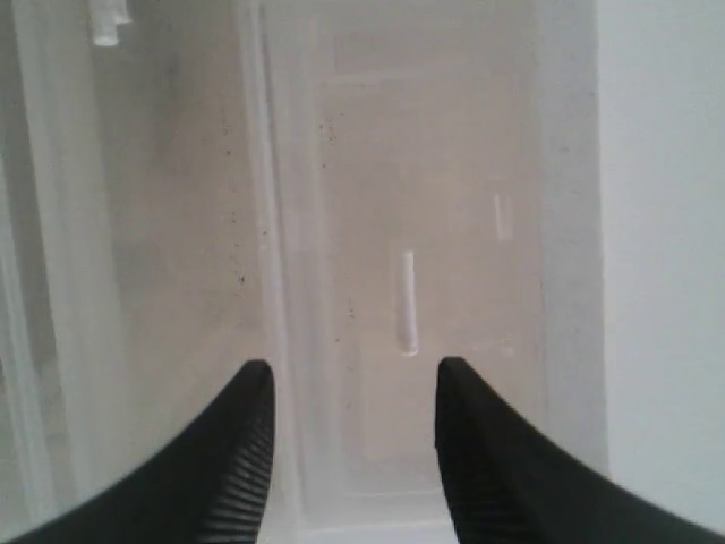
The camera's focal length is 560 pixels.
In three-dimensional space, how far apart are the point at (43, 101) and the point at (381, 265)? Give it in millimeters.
105 millimeters
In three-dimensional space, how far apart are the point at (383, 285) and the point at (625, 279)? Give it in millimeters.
69 millimeters
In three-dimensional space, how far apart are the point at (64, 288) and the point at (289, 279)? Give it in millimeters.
66 millimeters
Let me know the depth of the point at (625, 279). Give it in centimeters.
16.0 centimeters
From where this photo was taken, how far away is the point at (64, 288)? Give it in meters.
0.165 meters
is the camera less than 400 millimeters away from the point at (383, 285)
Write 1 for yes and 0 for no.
1
